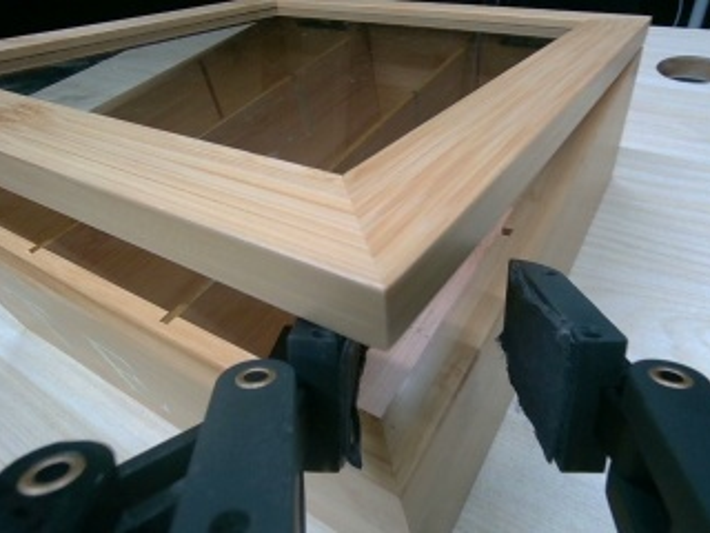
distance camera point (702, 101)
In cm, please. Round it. That's 31 centimetres.
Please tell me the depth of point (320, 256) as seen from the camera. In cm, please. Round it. It's roughly 7 centimetres from the lens.
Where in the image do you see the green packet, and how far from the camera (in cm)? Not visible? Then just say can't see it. can't see it
